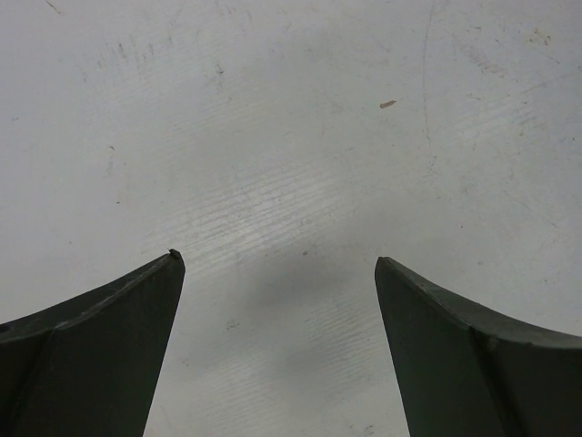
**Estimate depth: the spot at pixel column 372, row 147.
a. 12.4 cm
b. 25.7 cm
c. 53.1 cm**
b

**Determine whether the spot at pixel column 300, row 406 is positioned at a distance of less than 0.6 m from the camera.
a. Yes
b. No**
a

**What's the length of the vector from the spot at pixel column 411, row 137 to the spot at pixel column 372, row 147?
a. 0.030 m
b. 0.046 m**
a

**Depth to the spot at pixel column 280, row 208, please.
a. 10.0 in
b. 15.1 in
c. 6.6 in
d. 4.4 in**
a

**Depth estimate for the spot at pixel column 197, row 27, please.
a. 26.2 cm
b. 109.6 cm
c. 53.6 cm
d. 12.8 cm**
a

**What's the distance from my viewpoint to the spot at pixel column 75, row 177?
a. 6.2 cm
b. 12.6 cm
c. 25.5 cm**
c

